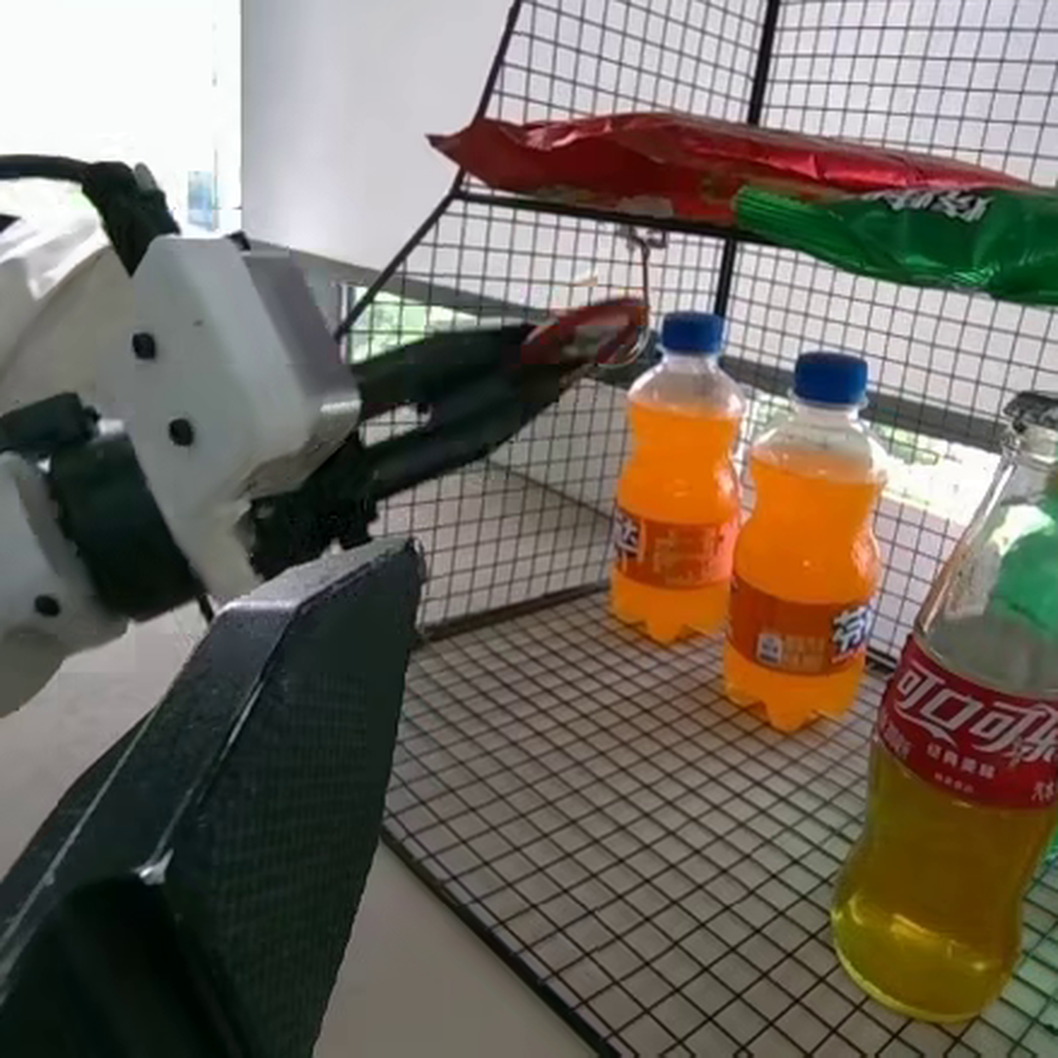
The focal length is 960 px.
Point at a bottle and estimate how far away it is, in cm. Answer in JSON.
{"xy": [806, 557], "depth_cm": 39.8}
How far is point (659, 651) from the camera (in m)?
0.489
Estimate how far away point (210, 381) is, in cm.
18.6
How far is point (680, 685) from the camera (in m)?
0.462
